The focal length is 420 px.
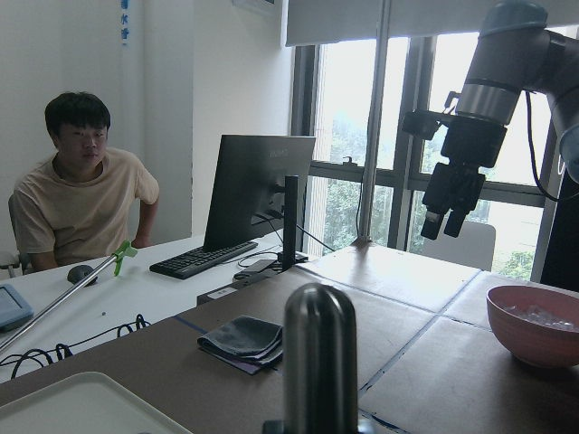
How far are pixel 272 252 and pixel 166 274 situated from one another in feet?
1.359

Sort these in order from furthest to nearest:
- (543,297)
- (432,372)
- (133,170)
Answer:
1. (133,170)
2. (543,297)
3. (432,372)

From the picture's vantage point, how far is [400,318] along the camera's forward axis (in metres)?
0.889

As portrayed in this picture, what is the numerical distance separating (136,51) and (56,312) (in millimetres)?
1714

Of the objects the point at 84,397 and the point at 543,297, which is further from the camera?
the point at 543,297

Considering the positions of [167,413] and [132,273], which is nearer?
[167,413]

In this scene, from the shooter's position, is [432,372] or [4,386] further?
[432,372]

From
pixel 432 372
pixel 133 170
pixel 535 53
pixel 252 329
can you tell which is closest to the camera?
pixel 535 53

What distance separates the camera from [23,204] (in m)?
1.552

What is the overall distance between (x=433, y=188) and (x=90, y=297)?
93.6 centimetres

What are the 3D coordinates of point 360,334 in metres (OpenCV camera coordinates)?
(0.136, 0.221, 0.812)

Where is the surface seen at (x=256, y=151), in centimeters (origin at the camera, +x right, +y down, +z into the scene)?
(-9.3, -18.9, 116.5)

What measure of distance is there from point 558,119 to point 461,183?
0.135 meters

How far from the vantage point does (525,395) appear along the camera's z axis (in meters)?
0.644

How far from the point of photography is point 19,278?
122.7 cm

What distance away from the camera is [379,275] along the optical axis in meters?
1.150

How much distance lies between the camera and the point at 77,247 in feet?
5.522

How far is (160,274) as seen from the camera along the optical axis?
131.4 cm

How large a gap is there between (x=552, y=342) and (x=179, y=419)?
57.4 centimetres

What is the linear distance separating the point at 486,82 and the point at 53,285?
1.180 m

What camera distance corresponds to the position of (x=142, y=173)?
6.178ft

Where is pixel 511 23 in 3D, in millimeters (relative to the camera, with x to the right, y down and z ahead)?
(283, -250, 535)

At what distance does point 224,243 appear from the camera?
1.173 m
